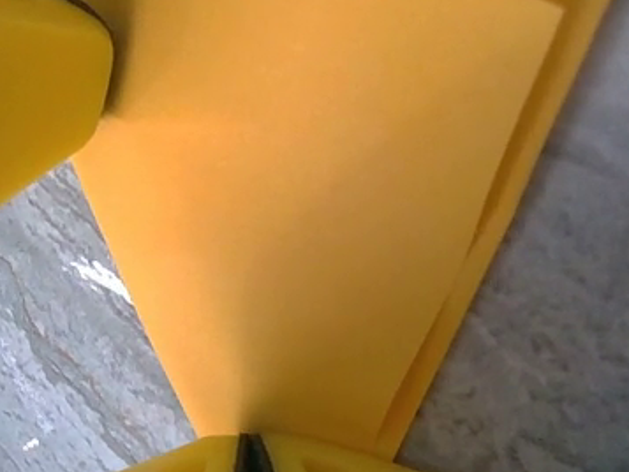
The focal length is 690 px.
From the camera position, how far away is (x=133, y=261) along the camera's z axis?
92mm

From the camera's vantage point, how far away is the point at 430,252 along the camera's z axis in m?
0.069

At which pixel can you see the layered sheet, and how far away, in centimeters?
[295,185], 7.4 centimeters

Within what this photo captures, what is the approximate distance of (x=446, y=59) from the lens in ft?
0.201

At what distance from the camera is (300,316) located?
0.263 feet

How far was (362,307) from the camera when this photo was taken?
0.248 feet

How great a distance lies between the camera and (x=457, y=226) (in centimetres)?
6.7

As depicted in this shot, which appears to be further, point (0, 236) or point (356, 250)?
point (0, 236)

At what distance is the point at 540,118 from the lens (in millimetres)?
60

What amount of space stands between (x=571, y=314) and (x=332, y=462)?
0.033 meters

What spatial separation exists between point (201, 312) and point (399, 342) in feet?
0.087

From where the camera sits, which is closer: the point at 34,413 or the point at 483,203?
the point at 483,203

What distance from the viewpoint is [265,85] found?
71 mm

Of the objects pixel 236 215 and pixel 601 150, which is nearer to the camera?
pixel 601 150

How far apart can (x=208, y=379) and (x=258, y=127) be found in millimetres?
37

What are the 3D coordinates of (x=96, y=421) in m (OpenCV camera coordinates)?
(-0.037, 0.031, 0.113)

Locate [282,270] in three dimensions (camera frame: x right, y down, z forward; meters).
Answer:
(-0.004, 0.004, 0.079)

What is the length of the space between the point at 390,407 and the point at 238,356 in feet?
0.066
